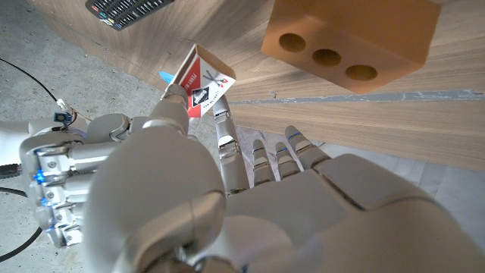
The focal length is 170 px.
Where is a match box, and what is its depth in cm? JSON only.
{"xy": [201, 80], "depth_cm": 12.1}
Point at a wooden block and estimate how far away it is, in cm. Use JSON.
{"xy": [352, 38], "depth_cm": 10.4}
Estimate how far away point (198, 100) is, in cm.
13.5
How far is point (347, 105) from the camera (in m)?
0.257
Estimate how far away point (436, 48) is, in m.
0.129
